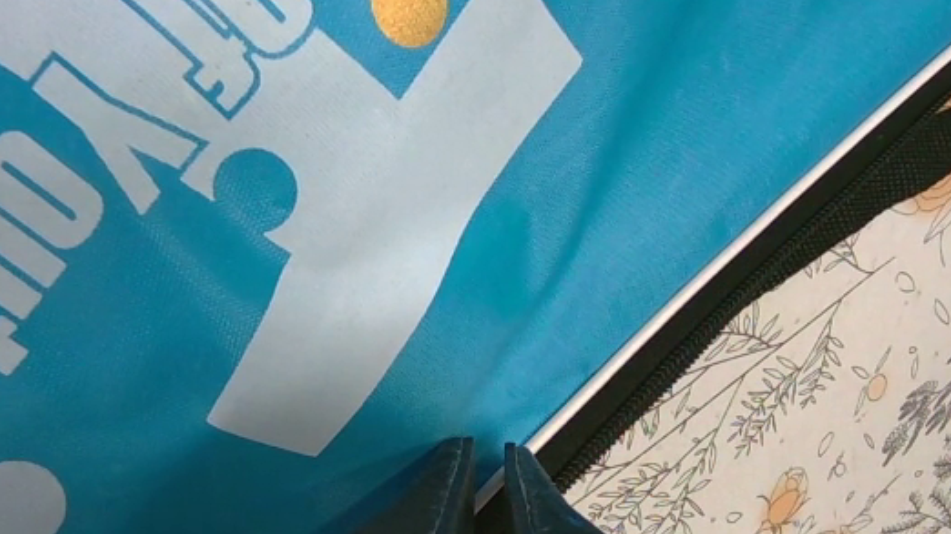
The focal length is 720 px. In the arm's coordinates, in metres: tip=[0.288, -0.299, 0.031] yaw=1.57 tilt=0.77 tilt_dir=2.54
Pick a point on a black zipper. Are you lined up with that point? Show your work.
Black zipper: at (919, 143)
Spot straight below the gripper: (479, 453)
Gap right in the picture ≈ 0.140 m
Gap up in the picture ≈ 0.067 m
Picture right, in the arm's axes = (cos(yaw), sin(yaw)) = (cos(1.57), sin(1.57)) = (0.001, 1.000)
Picture up, in the arm's axes = (-sin(yaw), cos(yaw)) = (-1.000, 0.001)
Move = gap right · picture right + gap up · picture up = 0.140 · (0.001, 1.000) + 0.067 · (-1.000, 0.001) = (-0.067, 0.140) m
Target = tip + move = (0.288, -0.299) + (-0.067, 0.140) = (0.221, -0.159) m
Distance to move = √((-0.067)² + 0.140²) = 0.155 m
Lined up (within 0.02 m)? 0.155 ≥ 0.02, so no
